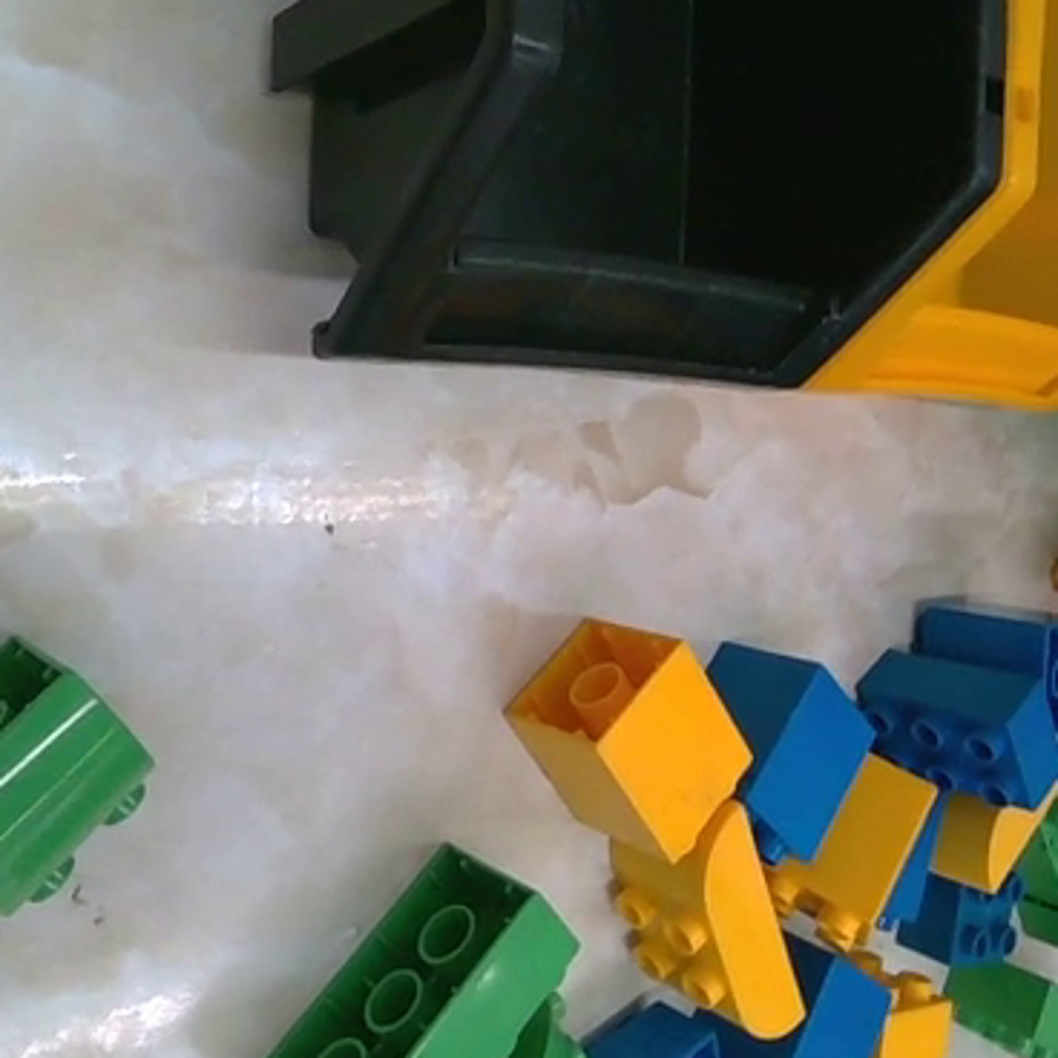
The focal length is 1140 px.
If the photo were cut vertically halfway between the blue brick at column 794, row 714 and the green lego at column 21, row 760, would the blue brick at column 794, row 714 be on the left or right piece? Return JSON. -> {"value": "right"}
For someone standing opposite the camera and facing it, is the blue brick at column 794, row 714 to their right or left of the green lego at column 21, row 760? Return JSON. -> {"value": "left"}
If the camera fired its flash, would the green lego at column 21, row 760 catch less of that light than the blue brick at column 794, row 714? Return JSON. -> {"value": "no"}
